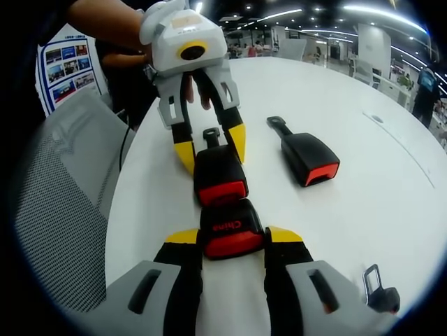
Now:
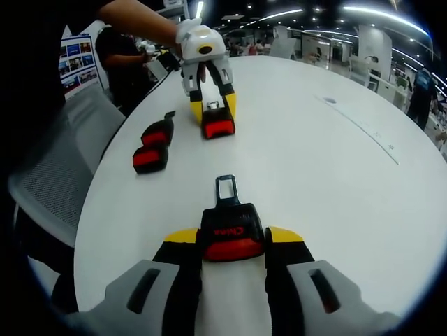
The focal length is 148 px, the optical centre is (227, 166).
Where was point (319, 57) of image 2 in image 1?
[319, 56]
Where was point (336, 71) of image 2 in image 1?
[337, 70]
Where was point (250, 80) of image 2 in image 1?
[283, 83]
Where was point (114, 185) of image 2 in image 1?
hidden
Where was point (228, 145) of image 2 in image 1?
[331, 192]
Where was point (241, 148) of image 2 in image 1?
[346, 195]
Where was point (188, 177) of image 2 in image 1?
hidden
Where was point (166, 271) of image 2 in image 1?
on the gripper
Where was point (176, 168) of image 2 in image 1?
hidden
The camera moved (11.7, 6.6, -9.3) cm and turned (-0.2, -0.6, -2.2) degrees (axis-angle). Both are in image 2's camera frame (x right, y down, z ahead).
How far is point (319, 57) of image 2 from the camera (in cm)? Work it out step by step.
Same point in image 1: (319, 56)
Lens distortion: too large to triangulate
Depth ≈ 307.2 cm
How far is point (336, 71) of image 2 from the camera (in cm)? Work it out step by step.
Same point in image 1: (337, 70)
Lens distortion: too large to triangulate
Depth ≈ 267.9 cm
